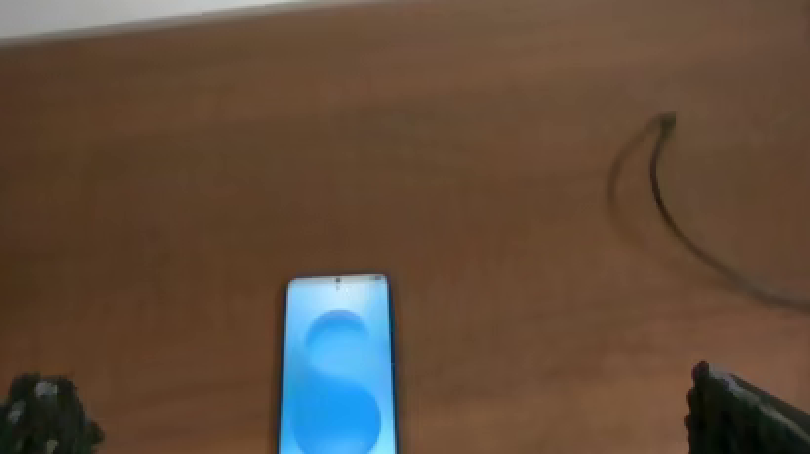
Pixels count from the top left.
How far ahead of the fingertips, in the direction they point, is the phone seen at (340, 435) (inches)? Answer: 9 in.
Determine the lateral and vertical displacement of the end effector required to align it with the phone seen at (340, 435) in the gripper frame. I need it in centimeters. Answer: 3 cm to the left, 25 cm down.
